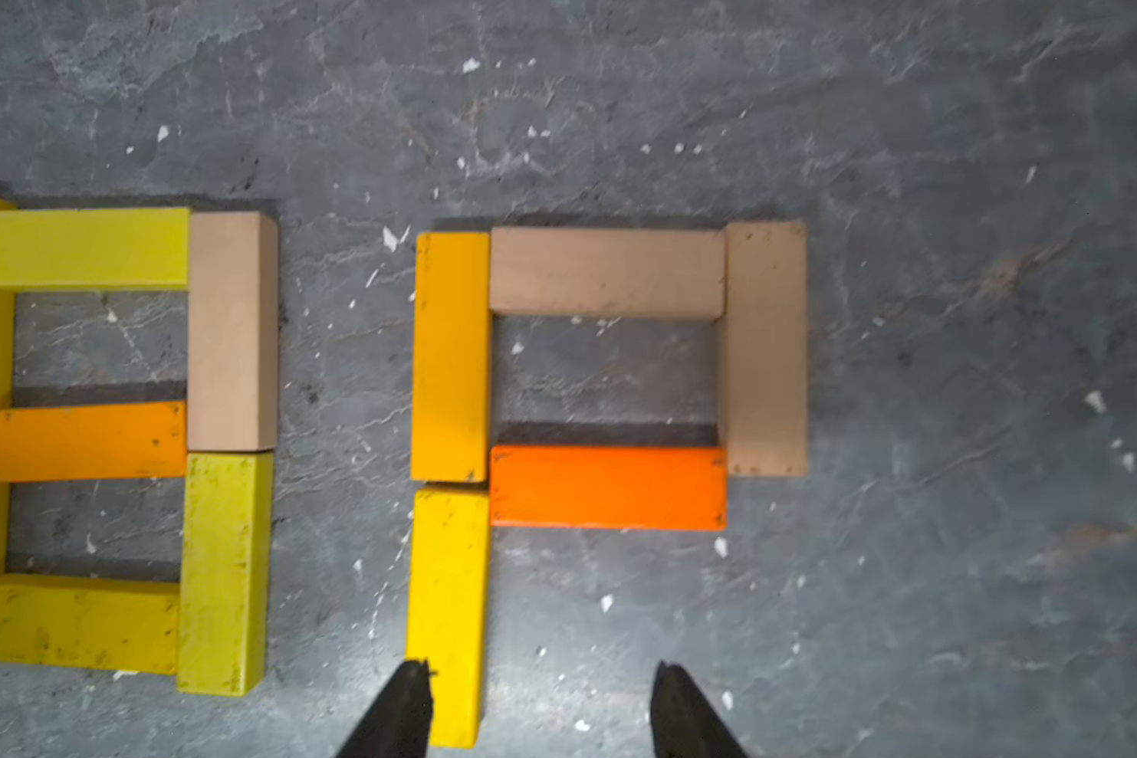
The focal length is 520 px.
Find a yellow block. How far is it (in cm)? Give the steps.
Pixel: (454, 317)
Edge pixels: (413, 355), (489, 358)
Apparent size = √((489 − 413)² + (358 − 355)²) = 76 px
Physical size ≈ 3.0 cm
Distance = focal length × physical size / apparent size = 520 × 3.0 / 76 = 20.5 cm
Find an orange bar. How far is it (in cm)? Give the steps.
Pixel: (556, 486)
Edge pixels: (490, 486), (725, 489)
Apparent size = √((725 − 490)² + (489 − 486)²) = 235 px
Physical size ≈ 9.0 cm
Distance = focal length × physical size / apparent size = 520 × 9.0 / 235 = 19.9 cm
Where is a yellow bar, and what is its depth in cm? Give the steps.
Pixel: (50, 250)
Edge pixels: (86, 210), (86, 289)
Apparent size = 289 − 210 = 79 px
Physical size ≈ 3.0 cm
Distance = focal length × physical size / apparent size = 520 × 3.0 / 79 = 19.7 cm
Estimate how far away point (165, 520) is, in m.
0.222
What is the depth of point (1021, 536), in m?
0.203
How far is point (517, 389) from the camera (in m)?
0.214
